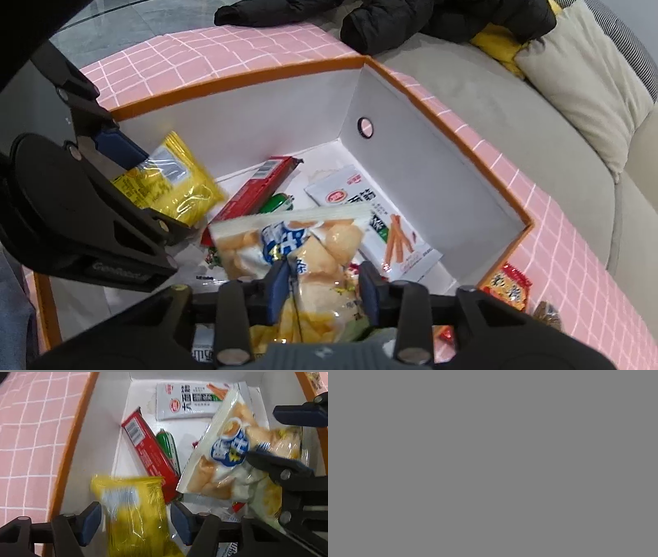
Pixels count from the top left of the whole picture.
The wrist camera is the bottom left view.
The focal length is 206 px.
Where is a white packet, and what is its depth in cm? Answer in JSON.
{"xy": [190, 402], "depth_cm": 26.9}
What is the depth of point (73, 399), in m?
0.312
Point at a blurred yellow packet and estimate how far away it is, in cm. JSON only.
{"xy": [134, 507], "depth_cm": 14.4}
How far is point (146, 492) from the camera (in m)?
0.150
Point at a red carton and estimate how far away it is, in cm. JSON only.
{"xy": [148, 449], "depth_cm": 22.6}
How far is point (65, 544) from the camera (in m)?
0.073
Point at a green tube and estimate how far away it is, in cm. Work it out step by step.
Location: (167, 446)
Endpoints: (160, 430), (180, 467)
Apparent size = √((180 − 160)² + (467 − 430)²) = 42 px
Physical size ≈ 4.9 cm
Distance from the camera = focal length × physical size / apparent size = 206 × 4.9 / 42 = 24.0 cm
